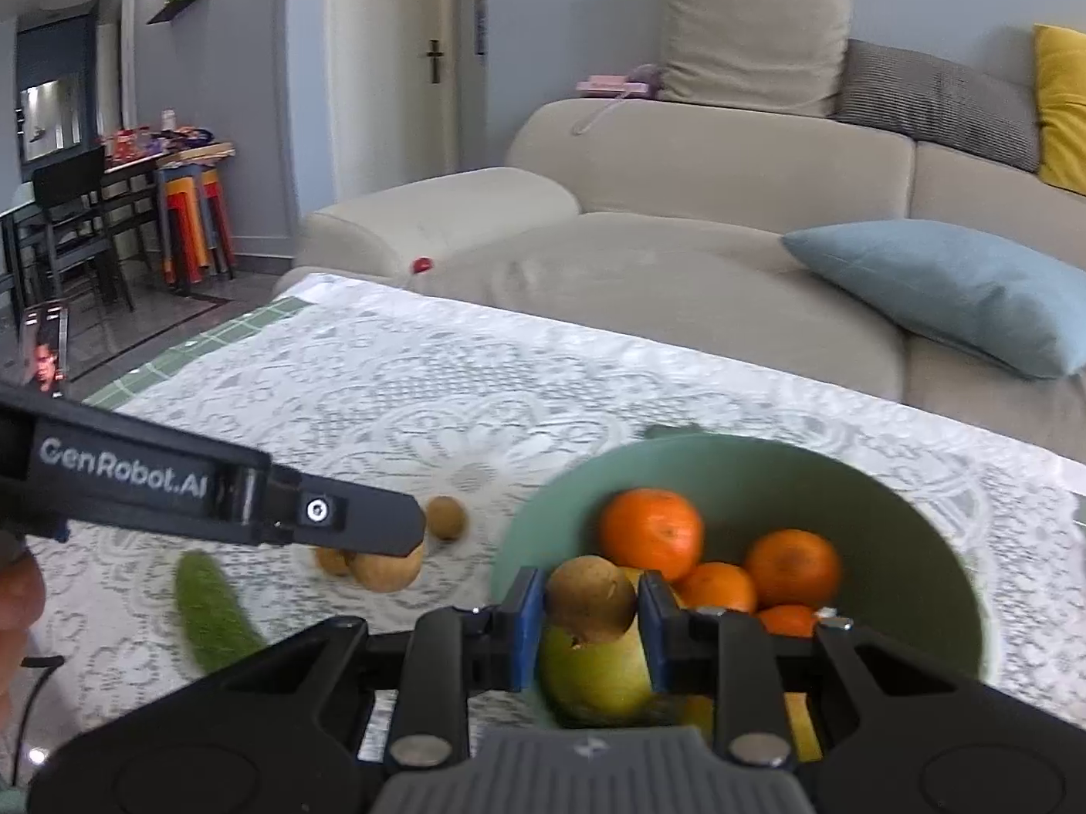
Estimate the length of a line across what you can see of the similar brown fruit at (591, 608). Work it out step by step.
Physical size ≈ 2.1 cm
Edges: (588, 555), (593, 642)
Size in the image = √((593 - 588)² + (642 - 555)²) = 87 px
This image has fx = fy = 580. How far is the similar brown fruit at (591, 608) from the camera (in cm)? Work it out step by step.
Distance from the camera = focal length × physical size / size in the image = 580 × 2.1 / 87 = 14.0 cm
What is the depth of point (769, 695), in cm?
6.8
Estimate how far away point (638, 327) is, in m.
0.634
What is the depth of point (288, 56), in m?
1.709
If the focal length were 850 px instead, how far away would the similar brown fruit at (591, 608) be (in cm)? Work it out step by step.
Distance from the camera = focal length × physical size / size in the image = 850 × 2.1 / 87 = 20.5 cm
